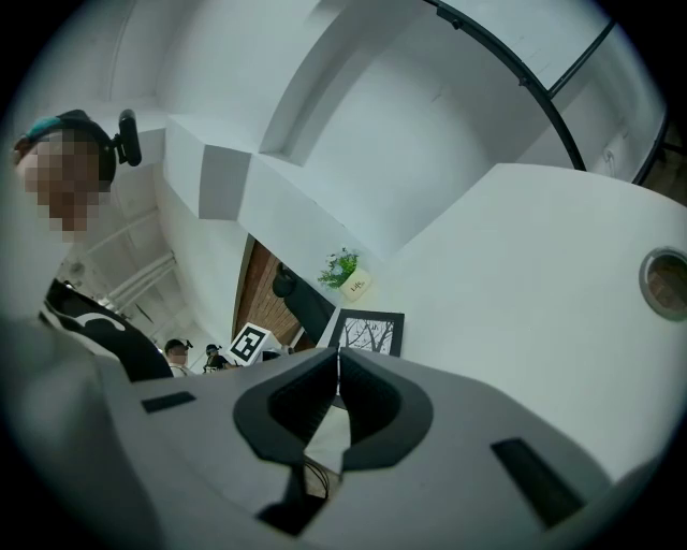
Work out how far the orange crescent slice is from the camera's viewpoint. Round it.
I can't find the orange crescent slice in this picture.
What depth would a depth sensor at the camera report for the spot at column 323, row 216? Round it.
It's roughly 61 cm from the lens.
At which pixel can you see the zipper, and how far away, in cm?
No zipper in view, so I can't say.
Give a pixel on a pot, and its distance along the optical axis in cm.
column 351, row 276, 56 cm
depth from camera for the spot at column 449, row 295
Round it.
The depth is 23 cm.
